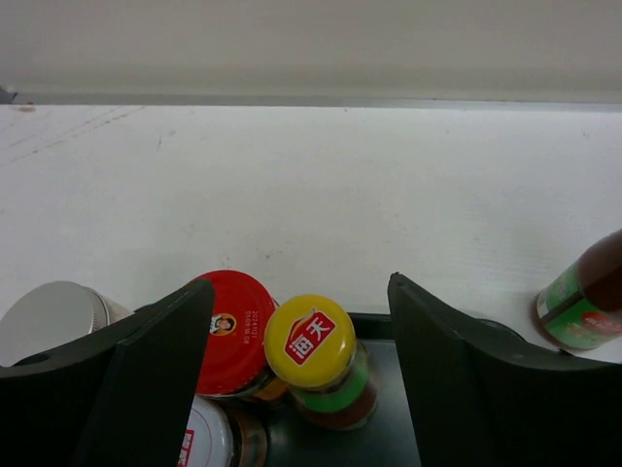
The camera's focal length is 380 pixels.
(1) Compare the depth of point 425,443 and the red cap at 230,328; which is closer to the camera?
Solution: Point 425,443
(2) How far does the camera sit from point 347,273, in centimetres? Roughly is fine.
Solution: 35 centimetres
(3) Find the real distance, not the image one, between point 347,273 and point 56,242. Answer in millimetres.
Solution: 319 millimetres
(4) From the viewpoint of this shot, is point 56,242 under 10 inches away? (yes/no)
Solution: No
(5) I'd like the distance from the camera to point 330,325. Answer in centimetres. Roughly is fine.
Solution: 15 centimetres
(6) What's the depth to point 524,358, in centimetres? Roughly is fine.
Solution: 7 centimetres
